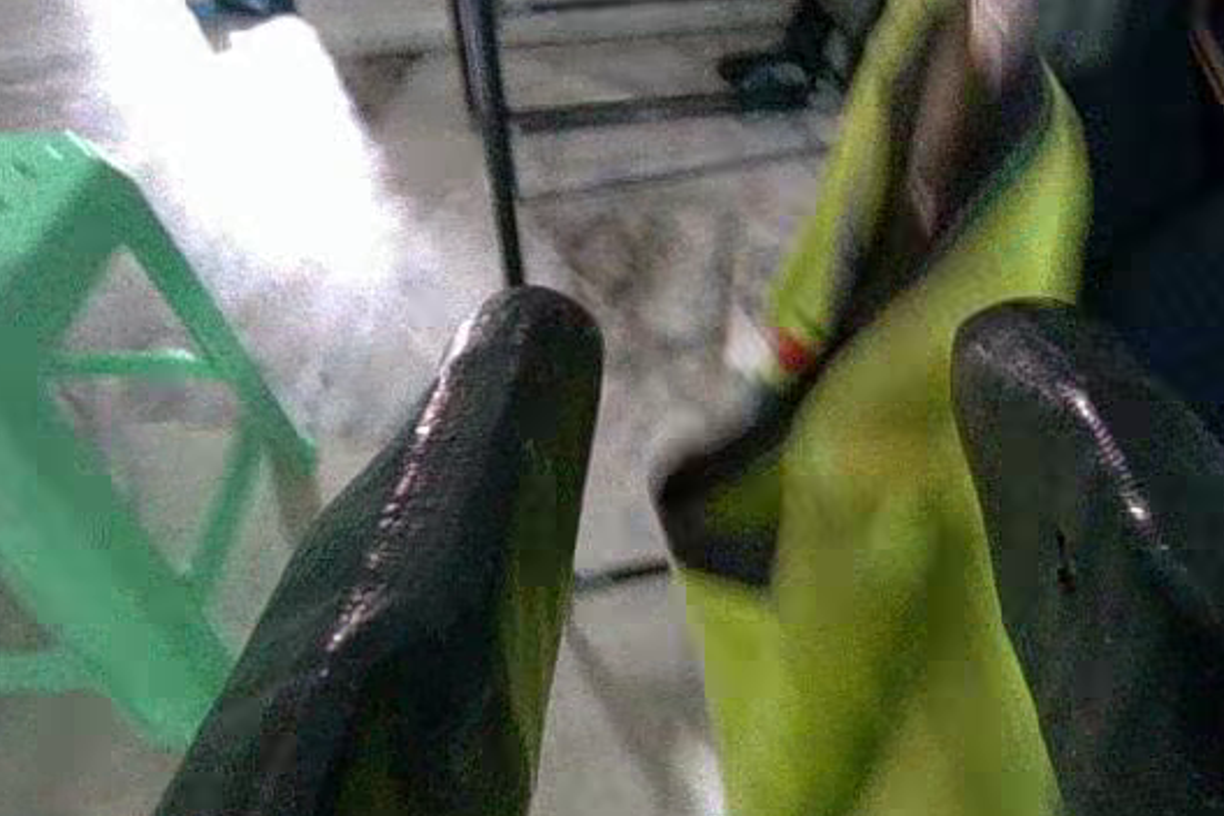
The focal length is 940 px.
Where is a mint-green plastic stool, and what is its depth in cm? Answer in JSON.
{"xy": [47, 209], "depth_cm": 63.2}
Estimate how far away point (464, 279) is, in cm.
114.0
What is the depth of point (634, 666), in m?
0.830
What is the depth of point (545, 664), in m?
0.077
